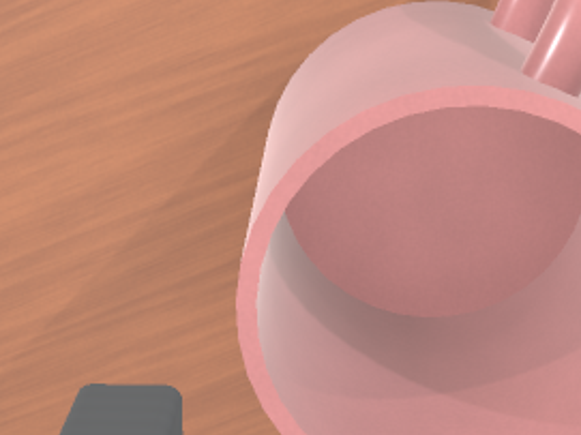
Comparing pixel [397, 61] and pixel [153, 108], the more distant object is pixel [153, 108].
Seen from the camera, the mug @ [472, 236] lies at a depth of 26 centimeters.
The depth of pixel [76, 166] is 27 centimeters.
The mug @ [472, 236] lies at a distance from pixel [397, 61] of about 7 centimeters.
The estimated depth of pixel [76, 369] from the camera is 28 centimeters.
